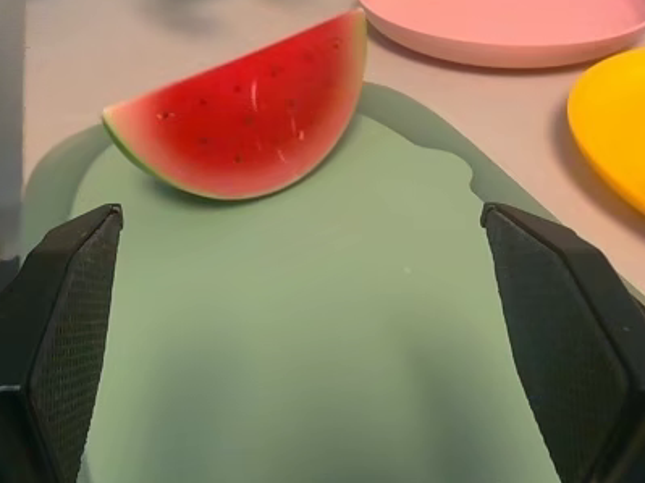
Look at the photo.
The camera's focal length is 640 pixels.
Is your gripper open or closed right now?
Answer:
It is open.
Camera-to-wedge located at x=244, y=118 range? In cm, please. Use a full sentence.
Answer:
The range from the camera to the wedge located at x=244, y=118 is 25.9 cm.
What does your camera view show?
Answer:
Two dark gripper fingers are over a green surface with a watermelon slice on it, and parts of a pink and a yellow dish-like object are at the upper right.
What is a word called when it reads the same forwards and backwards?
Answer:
A word that reads the same in both directions is called a palindrome.
